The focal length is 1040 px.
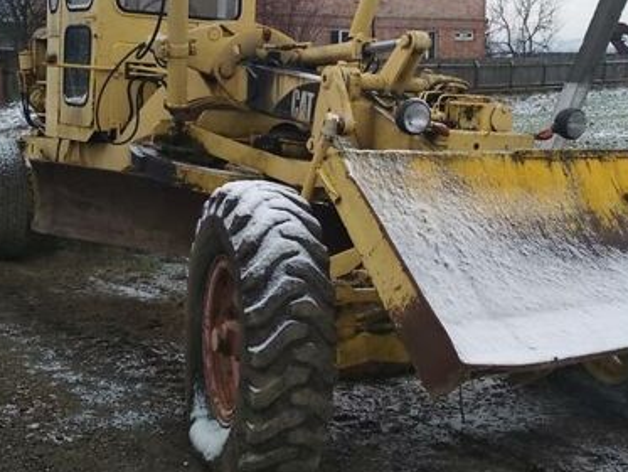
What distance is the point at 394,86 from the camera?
5.14m

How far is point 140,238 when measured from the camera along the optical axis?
23.0 ft

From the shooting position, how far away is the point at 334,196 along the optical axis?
3848mm

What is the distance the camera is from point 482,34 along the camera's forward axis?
3900 centimetres

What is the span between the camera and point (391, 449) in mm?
4557

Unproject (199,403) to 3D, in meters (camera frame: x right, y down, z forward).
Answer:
(-0.48, 0.71, 4.53)

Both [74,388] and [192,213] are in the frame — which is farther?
[192,213]

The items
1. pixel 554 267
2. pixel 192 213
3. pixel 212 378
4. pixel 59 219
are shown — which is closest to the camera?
pixel 554 267

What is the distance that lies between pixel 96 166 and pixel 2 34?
92.3ft

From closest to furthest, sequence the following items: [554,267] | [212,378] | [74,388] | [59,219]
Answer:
[554,267]
[212,378]
[74,388]
[59,219]

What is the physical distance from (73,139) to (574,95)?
13.2ft

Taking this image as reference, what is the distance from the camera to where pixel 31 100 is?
8.71 m

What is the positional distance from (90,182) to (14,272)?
112 centimetres

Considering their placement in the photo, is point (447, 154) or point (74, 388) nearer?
point (447, 154)

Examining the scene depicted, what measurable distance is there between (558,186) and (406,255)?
2.94 ft

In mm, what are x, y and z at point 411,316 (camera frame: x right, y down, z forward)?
(312, 255, 3344)

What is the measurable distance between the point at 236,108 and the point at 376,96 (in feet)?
3.69

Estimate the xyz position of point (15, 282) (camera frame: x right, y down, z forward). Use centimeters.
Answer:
(-216, 33, 785)

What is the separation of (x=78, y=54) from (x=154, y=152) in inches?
56.2

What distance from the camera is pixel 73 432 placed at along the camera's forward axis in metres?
4.77

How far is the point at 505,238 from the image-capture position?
3785 millimetres

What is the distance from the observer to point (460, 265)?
3.59 meters
